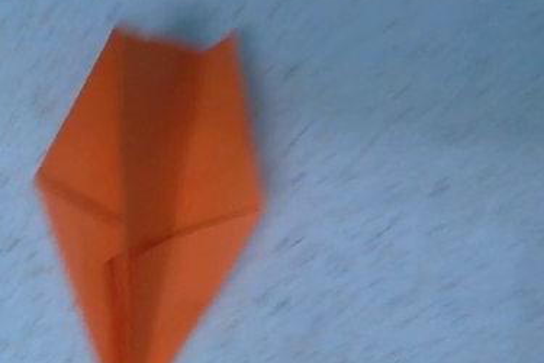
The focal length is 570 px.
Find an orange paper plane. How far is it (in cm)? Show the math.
Position in the image: (153, 222)
Edge pixels: (42, 160), (232, 263)
Size in pixels = sqrt((232 - 42)**2 + (263 - 160)**2) = 216 px
True size ~ 10.9 cm
Depth = focal length * true size / size in pixels = 570 * 10.9 / 216 = 28.8 cm
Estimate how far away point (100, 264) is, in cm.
27.6
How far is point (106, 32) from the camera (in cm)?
32.3
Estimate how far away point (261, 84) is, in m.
0.313
